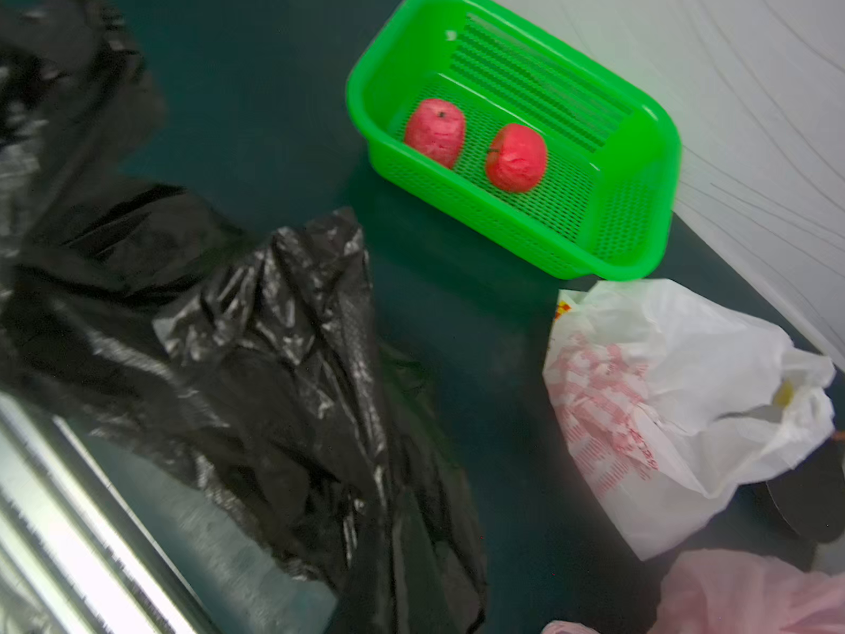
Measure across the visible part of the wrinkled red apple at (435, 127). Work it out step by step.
True size ≈ 6.8 cm
Edge pixels: (412, 115), (463, 143)
Size in the image = √((463 − 412)² + (143 − 115)²) = 58 px
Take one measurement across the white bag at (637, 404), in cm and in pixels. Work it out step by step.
True size ≈ 25.2 cm
Edge pixels: (569, 450), (764, 321)
Size in the image = √((764 − 569)² + (450 − 321)²) = 234 px
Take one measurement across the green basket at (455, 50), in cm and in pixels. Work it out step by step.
True size ≈ 38.8 cm
Edge pixels: (368, 48), (669, 224)
Size in the image = √((669 − 368)² + (224 − 48)²) = 349 px
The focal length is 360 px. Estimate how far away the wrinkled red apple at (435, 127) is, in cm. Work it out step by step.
Depth = focal length × true size / size in the image = 360 × 6.8 / 58 = 42.2 cm
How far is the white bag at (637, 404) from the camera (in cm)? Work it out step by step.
Depth = focal length × true size / size in the image = 360 × 25.2 / 234 = 38.8 cm
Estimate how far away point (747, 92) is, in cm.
42.1
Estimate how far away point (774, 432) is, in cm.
35.1
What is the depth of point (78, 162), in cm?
12.3
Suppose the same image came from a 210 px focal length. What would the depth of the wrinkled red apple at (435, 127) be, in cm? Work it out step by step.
Depth = focal length × true size / size in the image = 210 × 6.8 / 58 = 24.6 cm
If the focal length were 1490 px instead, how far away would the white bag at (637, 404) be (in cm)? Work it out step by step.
Depth = focal length × true size / size in the image = 1490 × 25.2 / 234 = 160.5 cm
